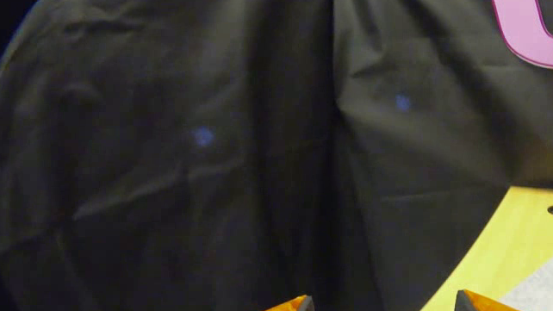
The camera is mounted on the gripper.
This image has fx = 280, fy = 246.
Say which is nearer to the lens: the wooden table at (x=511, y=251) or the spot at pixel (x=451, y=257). That would be the wooden table at (x=511, y=251).
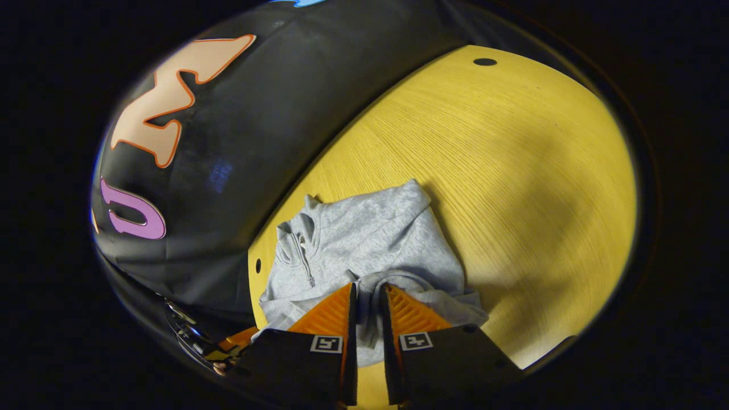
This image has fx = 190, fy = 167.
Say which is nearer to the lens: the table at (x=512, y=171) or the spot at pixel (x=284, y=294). That would be the table at (x=512, y=171).
